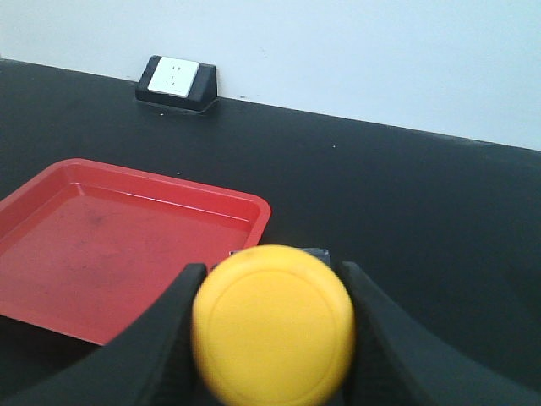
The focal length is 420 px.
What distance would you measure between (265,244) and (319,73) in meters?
0.427

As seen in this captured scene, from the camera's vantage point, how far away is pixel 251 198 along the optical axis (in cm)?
56.5

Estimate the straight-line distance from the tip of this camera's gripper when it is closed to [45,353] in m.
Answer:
0.373

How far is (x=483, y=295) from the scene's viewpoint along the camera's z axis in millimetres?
491

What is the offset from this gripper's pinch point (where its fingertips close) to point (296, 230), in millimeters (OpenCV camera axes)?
(35, 25, 444)

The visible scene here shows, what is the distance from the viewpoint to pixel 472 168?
0.721 metres

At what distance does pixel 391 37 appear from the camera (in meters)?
0.753

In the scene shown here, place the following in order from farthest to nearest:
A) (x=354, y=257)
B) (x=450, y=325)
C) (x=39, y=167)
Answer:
(x=39, y=167) > (x=354, y=257) > (x=450, y=325)

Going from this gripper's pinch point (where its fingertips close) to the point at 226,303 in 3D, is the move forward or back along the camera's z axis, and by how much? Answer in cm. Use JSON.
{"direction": "back", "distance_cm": 3.0}

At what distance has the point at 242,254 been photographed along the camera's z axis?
101mm

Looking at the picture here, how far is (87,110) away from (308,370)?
2.817 feet

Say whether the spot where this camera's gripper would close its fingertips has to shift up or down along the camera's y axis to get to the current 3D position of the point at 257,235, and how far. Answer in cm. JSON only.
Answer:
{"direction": "down", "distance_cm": 2.6}

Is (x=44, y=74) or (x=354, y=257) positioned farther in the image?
(x=44, y=74)

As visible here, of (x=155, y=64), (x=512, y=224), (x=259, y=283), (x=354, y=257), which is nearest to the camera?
(x=259, y=283)

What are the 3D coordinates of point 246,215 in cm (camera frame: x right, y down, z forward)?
(-3.2, 3.5, 56.8)

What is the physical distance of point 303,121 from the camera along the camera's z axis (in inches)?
32.92

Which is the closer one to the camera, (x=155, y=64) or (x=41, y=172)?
(x=41, y=172)

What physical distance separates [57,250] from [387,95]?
0.626 m

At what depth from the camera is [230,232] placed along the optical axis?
1.813 ft

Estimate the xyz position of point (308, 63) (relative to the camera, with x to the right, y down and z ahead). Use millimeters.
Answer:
(76, -248, 821)

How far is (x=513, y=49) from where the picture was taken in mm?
711

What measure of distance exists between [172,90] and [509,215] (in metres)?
0.638

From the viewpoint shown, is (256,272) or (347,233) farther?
(347,233)

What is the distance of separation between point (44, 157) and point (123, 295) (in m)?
0.344

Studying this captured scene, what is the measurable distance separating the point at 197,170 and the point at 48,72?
1.788ft

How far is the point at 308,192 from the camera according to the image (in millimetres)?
640

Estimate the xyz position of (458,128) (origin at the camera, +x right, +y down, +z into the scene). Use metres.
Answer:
(0.362, -0.117, 0.811)
